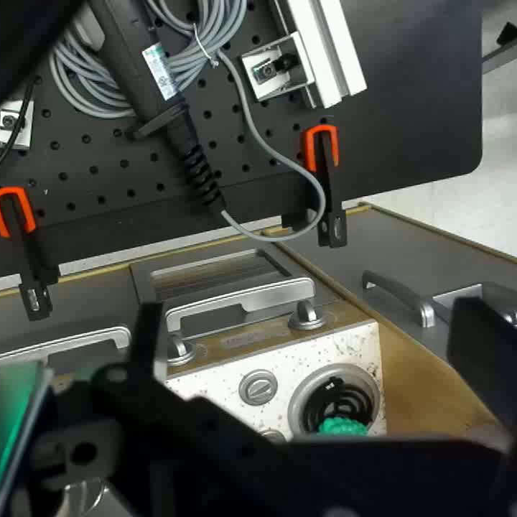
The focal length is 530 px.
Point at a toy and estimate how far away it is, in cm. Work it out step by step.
Position in the image: (342, 425)
Opposite edges: (318, 425), (367, 426)
Apparent size = √((367 − 318)² + (426 − 425)²) = 49 px
Physical size ≈ 6.9 cm
Depth = focal length × physical size / apparent size = 530 × 6.9 / 49 = 74.6 cm
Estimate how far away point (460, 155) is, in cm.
50.3
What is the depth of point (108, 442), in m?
0.114
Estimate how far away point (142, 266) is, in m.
1.168
